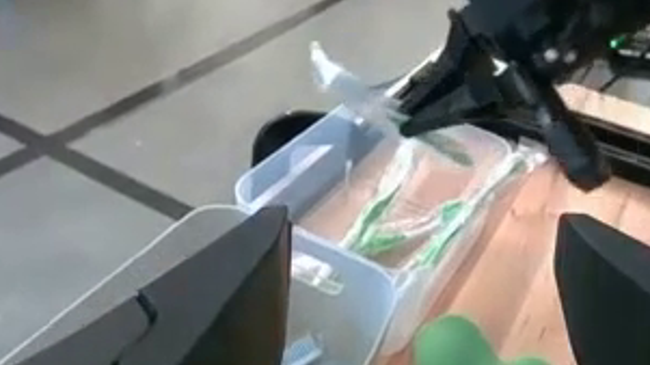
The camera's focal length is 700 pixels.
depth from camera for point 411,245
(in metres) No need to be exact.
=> About 0.5 m
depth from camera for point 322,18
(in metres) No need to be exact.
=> About 3.2 m
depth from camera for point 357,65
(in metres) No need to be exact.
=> About 2.8 m
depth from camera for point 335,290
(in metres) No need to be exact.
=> About 0.4 m
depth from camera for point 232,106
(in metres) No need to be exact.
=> About 2.5 m
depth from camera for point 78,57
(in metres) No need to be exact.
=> About 2.7 m
